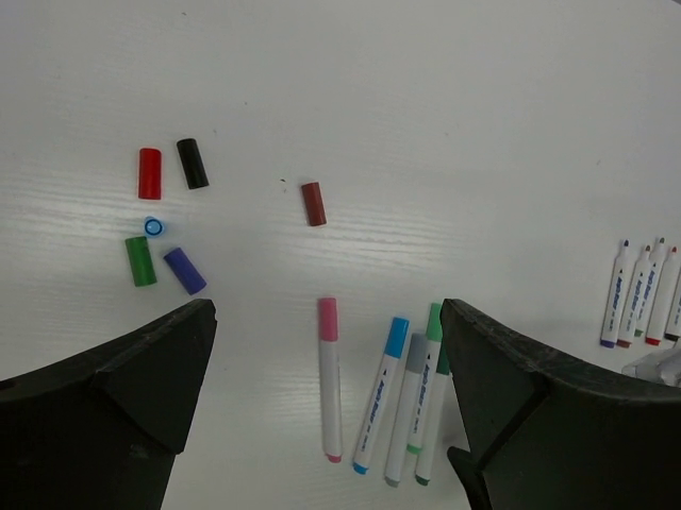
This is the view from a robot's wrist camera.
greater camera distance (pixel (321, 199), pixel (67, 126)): pixel (321, 199)
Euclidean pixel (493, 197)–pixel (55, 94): 32.2 cm
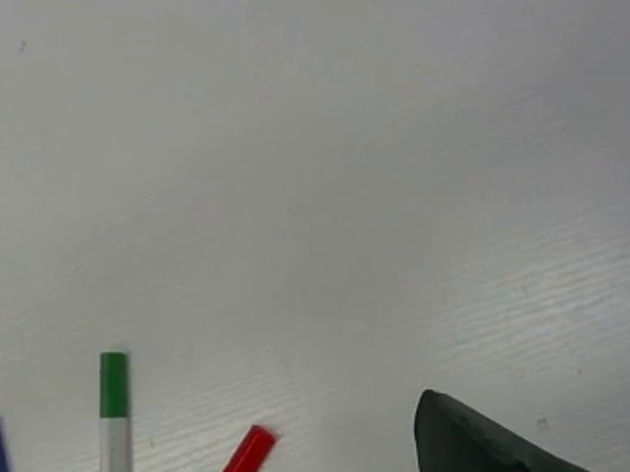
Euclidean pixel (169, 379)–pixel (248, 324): 4.4 cm
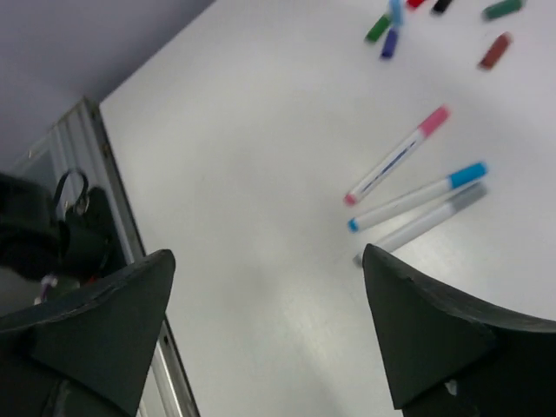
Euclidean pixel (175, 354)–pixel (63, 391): 31.1 cm
